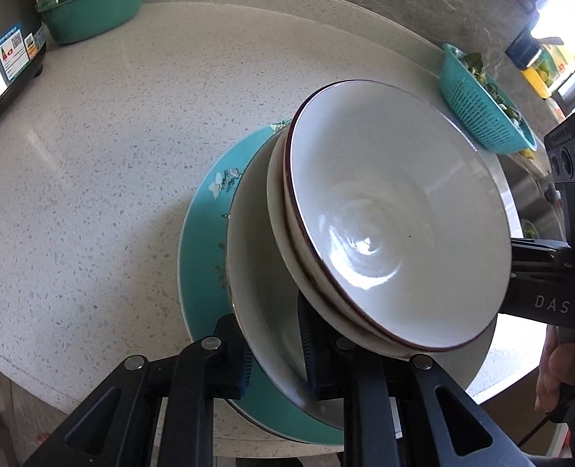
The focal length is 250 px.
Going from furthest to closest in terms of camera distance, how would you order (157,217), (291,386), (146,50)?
(146,50), (157,217), (291,386)

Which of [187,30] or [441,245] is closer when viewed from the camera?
[441,245]

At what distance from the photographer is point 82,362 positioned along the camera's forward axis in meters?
0.104

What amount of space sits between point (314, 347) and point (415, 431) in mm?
43

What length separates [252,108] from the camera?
0.229m

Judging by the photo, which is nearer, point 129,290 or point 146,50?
point 129,290

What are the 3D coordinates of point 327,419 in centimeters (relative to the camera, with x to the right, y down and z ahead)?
(1.4, 6.3, 6.9)

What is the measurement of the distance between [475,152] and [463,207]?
0.105 ft

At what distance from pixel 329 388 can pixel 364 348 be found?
0.017 metres

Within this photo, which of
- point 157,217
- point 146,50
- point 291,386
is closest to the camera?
point 291,386

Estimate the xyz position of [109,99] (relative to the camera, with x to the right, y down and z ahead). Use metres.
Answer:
(-0.185, -0.141, 0.191)

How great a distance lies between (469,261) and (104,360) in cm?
21.2

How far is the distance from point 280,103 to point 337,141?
0.549ft

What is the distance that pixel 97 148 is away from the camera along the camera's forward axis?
0.167 meters

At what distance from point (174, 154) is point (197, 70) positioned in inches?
5.28

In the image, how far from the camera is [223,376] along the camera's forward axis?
68 mm

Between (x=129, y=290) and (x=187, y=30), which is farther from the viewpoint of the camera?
(x=187, y=30)

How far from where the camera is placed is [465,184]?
0.366 ft

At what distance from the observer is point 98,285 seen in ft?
0.425

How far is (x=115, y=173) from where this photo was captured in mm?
164

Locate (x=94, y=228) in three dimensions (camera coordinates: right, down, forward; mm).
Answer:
(-136, -4, 143)

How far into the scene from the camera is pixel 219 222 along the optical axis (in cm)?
11.3

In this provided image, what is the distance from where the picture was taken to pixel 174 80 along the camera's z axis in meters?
0.221
